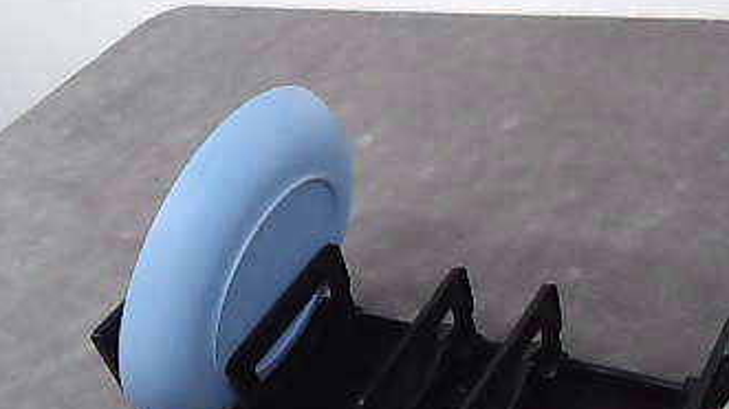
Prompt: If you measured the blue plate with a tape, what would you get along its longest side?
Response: ~18.2 centimeters

